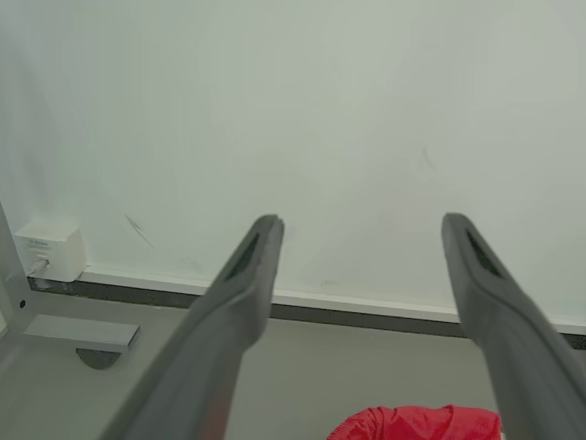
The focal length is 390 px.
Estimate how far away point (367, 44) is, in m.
0.53
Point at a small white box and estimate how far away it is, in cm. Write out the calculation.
Pixel: (50, 242)
Endpoints: (50, 223), (50, 279)
Size in pixels = 279 - 223 = 56 px
Physical size: about 9.9 cm
Distance from the camera = focal length * physical size / size in pixels = 390 * 9.9 / 56 = 68.9 cm
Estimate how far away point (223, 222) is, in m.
0.67
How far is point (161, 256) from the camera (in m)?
0.70
